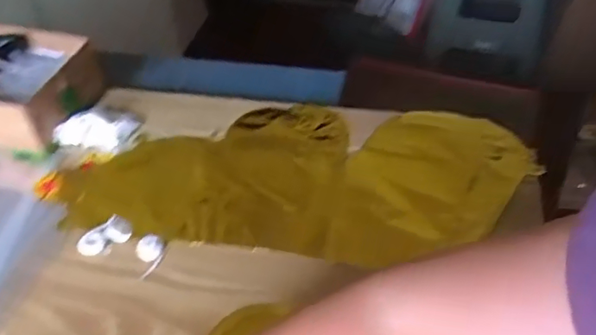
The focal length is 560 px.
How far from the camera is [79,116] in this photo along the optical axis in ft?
1.934

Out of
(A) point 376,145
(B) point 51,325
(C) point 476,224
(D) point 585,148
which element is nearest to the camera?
(B) point 51,325

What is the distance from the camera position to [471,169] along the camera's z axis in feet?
1.833

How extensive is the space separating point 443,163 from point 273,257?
20.2cm

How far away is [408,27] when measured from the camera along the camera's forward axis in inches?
90.49

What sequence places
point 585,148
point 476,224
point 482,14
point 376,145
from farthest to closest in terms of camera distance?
point 482,14, point 585,148, point 376,145, point 476,224

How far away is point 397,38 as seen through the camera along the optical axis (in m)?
2.357

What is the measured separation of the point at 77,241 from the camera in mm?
516

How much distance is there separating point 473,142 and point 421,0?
5.746 ft

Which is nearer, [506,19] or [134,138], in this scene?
[134,138]

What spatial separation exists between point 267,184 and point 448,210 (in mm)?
181

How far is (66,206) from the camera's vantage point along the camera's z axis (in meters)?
0.546

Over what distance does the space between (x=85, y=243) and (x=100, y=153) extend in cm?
13.1

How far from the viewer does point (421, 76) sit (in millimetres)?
1105

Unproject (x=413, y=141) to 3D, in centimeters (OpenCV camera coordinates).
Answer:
(12.2, -2.8, 59.6)

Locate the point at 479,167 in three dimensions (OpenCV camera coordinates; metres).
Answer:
(0.180, 0.000, 0.559)

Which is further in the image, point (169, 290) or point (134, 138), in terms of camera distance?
point (134, 138)

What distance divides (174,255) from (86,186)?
0.458 ft

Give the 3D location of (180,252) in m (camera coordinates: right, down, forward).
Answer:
(-0.104, 0.075, 0.497)

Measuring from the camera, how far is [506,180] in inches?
21.61

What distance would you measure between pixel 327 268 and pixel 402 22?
78.36 inches

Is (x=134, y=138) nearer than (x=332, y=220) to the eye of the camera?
No

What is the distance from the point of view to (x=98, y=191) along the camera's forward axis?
0.570 metres
